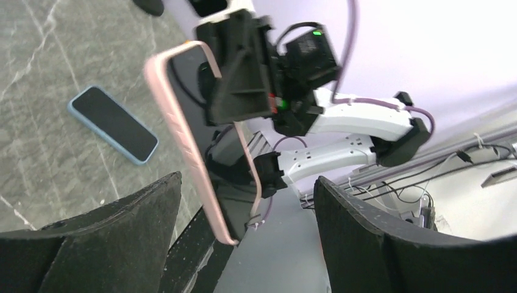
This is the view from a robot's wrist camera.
How far must the jaws travel forward to reach the level of the blue case @ [76, 114]? 21.6 cm.
The blue case @ [76, 114] sideways from the fingers: how far? Left 28.1 cm.
Tell me whether the pink phone case @ [155, 69] is left or right of the end effector. Left.
How much farther forward along the gripper's axis is the pink phone case @ [155, 69] than the fingertips? 4.4 cm.
